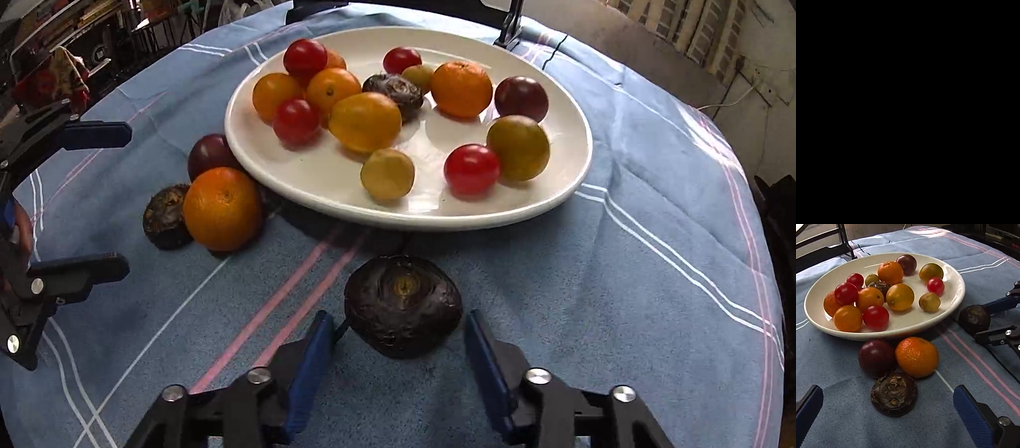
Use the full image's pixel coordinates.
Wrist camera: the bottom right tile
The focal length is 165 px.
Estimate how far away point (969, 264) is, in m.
0.335
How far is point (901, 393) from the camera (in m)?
0.134
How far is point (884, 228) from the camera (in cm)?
99.4
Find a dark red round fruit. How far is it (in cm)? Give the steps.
Pixel: (876, 357)
Edge pixels: (860, 367), (892, 348)
Size in the image = √((892 - 860)² + (367 - 348)²) = 37 px
True size ≈ 3.6 cm
Distance = focal length · true size / size in the image = 165 · 3.6 / 37 = 16.1 cm
